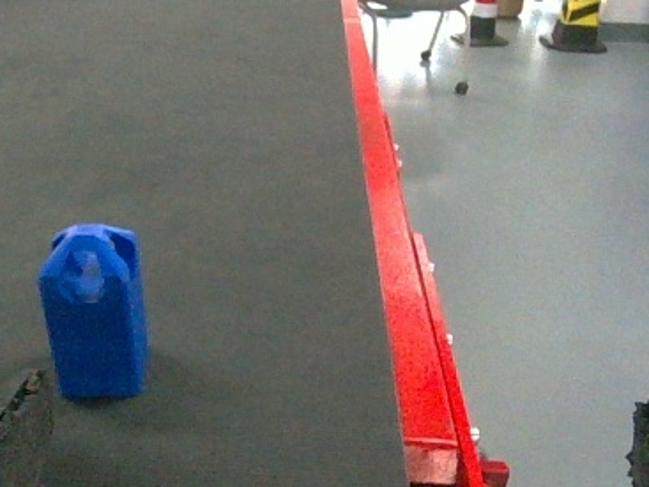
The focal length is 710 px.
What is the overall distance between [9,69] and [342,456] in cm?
75.0

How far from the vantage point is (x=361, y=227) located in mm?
581

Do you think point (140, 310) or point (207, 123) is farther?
point (207, 123)

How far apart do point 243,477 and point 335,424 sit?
0.199 ft

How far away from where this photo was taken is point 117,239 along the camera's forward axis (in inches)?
14.91

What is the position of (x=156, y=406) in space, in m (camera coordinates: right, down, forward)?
(-0.094, 0.091, 0.390)

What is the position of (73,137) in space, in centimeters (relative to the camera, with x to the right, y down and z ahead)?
(-25.9, -11.0, 71.6)

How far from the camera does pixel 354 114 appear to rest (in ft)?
2.663

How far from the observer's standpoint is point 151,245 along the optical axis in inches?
21.18

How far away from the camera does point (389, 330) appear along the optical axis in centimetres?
46.8

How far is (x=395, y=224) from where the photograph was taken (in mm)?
595

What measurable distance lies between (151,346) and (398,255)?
20.8cm

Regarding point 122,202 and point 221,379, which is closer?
point 221,379

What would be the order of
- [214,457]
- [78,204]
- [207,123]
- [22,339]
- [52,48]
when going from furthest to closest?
1. [52,48]
2. [207,123]
3. [78,204]
4. [22,339]
5. [214,457]

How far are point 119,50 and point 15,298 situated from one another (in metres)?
0.606

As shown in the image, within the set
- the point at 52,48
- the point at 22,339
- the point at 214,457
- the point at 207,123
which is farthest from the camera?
the point at 52,48

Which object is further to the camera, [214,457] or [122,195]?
[122,195]

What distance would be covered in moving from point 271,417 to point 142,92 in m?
0.568

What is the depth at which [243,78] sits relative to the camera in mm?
903

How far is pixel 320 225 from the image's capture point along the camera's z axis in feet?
1.906

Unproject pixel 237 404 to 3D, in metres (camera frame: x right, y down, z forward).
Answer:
(-0.049, 0.090, 0.396)

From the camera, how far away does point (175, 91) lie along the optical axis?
859 mm

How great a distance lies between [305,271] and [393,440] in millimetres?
168
